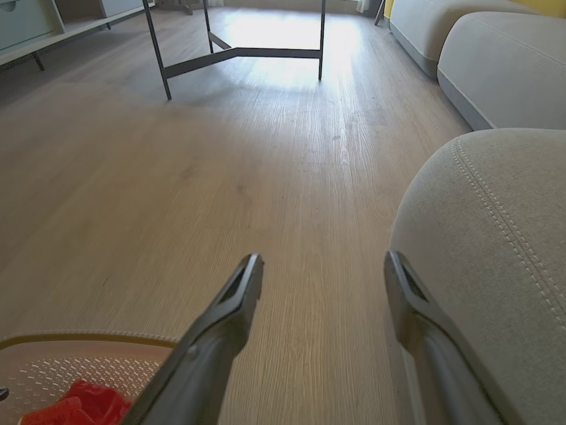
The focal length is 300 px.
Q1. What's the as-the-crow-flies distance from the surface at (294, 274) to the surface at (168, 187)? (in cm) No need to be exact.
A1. About 44 centimetres.

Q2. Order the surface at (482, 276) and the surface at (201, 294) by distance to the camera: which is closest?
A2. The surface at (482, 276).

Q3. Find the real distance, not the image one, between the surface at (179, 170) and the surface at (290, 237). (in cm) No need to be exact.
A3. About 42 centimetres.

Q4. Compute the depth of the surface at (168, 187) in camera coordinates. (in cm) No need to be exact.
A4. About 84 centimetres.

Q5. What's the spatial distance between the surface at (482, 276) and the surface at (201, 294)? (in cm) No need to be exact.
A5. About 48 centimetres.

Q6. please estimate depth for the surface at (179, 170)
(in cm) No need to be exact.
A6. About 90 centimetres.

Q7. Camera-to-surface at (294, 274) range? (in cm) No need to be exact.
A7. About 61 centimetres.

